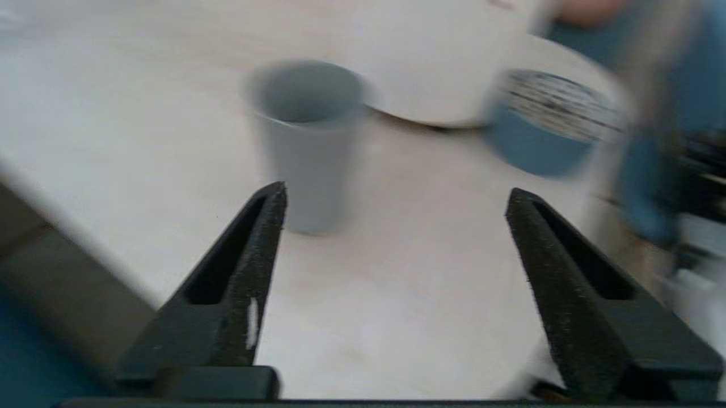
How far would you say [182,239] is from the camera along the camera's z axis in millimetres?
287

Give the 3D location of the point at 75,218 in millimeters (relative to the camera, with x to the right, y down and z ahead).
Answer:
(-230, 8, 291)

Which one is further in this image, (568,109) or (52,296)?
(52,296)

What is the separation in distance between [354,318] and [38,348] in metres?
0.531

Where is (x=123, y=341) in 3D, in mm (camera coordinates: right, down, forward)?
(-650, 360, 987)

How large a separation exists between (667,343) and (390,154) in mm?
318

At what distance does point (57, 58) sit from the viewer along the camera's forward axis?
0.441 metres

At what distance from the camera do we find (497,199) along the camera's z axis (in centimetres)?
34.8

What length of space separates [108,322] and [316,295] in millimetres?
1051

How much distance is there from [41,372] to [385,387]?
52.5 cm

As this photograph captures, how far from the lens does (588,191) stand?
1.205 ft

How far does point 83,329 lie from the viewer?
1.003 meters

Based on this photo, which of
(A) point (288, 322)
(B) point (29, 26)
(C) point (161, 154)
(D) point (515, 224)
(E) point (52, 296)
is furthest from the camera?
(E) point (52, 296)

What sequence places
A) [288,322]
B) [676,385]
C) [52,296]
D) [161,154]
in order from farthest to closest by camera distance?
[52,296]
[161,154]
[288,322]
[676,385]

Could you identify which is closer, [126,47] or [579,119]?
[579,119]

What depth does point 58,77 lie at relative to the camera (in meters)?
0.415

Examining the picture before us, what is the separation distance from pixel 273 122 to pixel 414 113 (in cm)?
20.3

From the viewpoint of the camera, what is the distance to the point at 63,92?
1.303 ft

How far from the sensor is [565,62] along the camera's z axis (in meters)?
0.545

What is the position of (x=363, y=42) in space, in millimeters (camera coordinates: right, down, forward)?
(-1, -165, 367)

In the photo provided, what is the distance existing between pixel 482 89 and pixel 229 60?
0.317 metres

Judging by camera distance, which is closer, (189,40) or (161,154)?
(161,154)

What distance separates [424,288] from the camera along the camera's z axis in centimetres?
27.8
